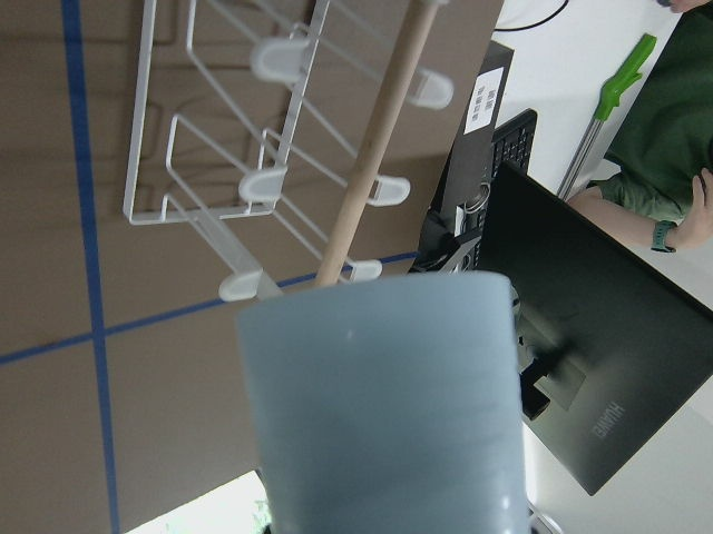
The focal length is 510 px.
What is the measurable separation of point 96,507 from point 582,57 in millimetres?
969

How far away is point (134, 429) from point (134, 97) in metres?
0.383

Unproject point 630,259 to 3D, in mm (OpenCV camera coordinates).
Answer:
(279, -6, 528)

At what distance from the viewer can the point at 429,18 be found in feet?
0.792

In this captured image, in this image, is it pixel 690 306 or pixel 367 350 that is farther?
pixel 690 306

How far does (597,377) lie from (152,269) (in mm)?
549

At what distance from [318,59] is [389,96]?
192 millimetres

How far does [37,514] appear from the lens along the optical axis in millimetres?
560

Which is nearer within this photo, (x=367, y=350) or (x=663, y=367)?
(x=367, y=350)

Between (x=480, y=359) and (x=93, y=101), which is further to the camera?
(x=93, y=101)

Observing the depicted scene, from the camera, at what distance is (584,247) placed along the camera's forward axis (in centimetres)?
57.4

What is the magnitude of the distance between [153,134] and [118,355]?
228 millimetres

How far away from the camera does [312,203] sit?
52.4cm

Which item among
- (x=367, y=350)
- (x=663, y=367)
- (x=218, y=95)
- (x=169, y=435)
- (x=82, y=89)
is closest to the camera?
(x=367, y=350)

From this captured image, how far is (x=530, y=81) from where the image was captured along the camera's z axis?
0.808 m

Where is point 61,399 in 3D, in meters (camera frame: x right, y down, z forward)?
(-0.276, 0.126, 0.480)

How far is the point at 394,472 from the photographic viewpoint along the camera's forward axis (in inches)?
3.76

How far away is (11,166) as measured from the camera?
33.2 centimetres

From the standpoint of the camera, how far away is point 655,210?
1.152 meters

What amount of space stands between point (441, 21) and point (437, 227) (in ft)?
1.259

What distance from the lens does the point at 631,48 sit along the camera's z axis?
93.8cm

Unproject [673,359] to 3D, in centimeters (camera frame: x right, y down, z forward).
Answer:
(33.0, 9.9, 53.8)

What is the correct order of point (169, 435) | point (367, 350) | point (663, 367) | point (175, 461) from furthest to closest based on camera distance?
1. point (175, 461)
2. point (169, 435)
3. point (663, 367)
4. point (367, 350)
